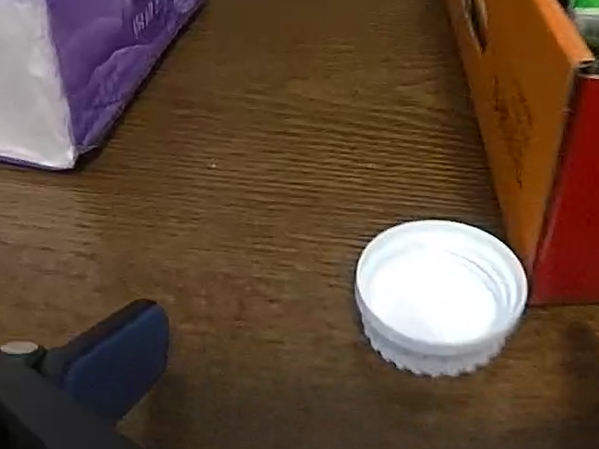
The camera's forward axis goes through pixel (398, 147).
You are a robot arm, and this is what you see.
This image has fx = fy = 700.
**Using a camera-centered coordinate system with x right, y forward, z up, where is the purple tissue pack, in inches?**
(-4.4, 7.2, 1.0)

